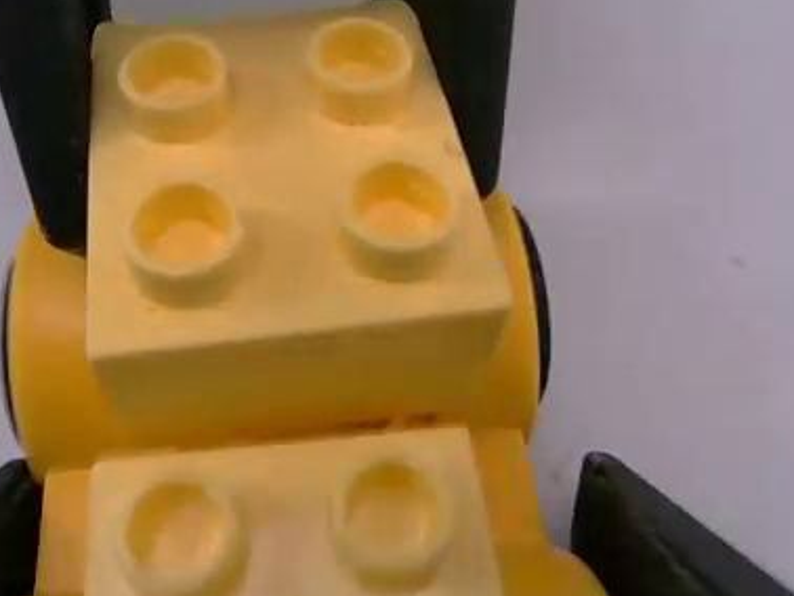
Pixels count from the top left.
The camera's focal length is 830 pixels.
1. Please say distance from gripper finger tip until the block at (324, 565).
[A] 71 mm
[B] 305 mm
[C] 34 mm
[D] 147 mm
[C] 34 mm
